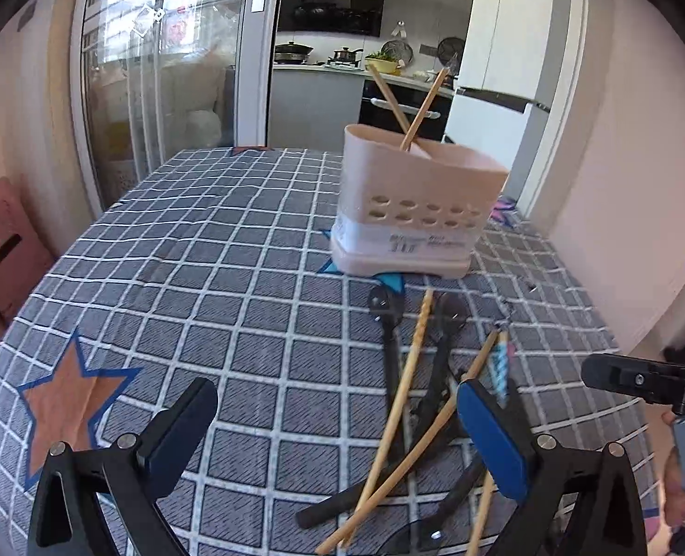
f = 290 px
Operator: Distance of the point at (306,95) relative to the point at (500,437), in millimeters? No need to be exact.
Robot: 2087 mm
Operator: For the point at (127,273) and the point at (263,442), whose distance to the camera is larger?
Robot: The point at (127,273)
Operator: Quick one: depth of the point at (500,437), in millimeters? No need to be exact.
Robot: 67 mm
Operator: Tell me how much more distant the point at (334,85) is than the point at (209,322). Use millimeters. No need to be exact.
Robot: 1395 mm
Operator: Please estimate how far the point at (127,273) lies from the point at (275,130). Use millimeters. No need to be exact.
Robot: 1966 mm
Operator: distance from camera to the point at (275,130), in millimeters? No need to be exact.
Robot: 1866 mm
